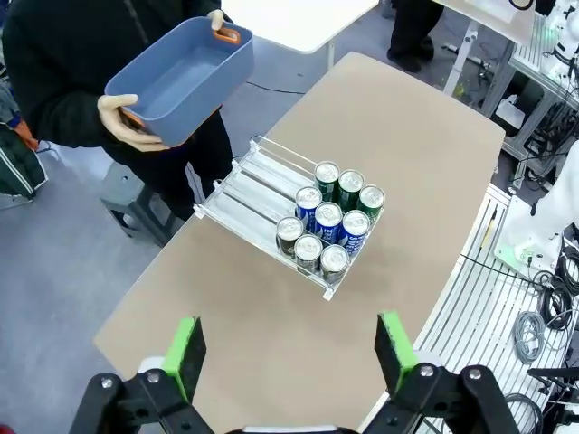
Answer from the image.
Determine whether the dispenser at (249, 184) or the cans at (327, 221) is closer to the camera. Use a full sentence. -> Between the dispenser at (249, 184) and the cans at (327, 221), the one that comes first in depth is the cans.
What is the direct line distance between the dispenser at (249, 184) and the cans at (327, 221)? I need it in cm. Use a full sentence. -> The dispenser at (249, 184) and the cans at (327, 221) are 27.8 centimeters apart.
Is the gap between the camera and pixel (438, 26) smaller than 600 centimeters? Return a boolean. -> True
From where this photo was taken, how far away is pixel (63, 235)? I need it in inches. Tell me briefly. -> Along the camera's viewing axis, pixel (63, 235) is 68.9 inches out.
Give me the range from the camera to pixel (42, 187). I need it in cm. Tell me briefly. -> From the lens, pixel (42, 187) is about 191.1 centimeters away.
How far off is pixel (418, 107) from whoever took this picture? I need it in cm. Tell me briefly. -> The z-distance from the camera to pixel (418, 107) is 90.2 centimeters.
